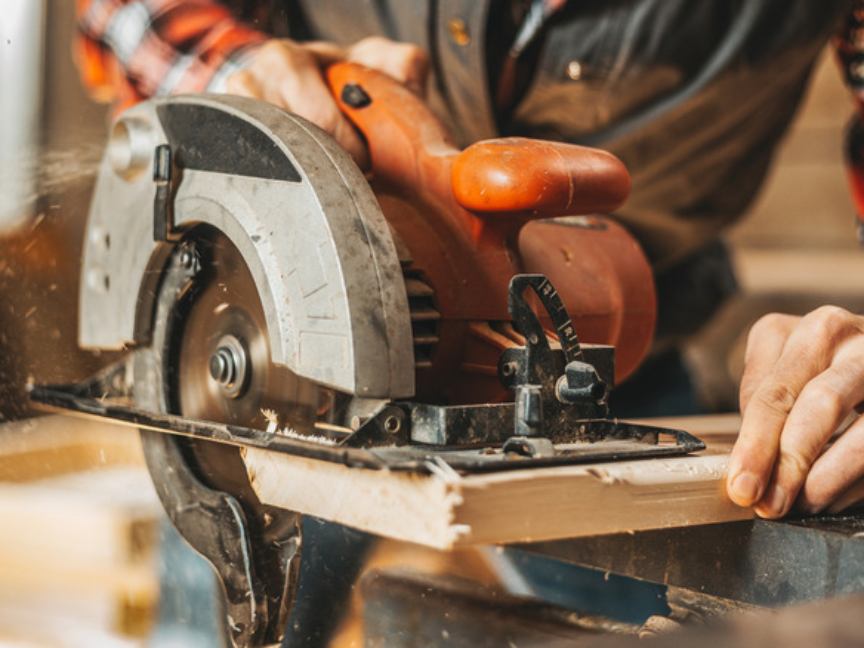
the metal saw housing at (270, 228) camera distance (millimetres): 718
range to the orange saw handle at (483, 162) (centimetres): 72
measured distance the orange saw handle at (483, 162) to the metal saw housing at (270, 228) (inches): 4
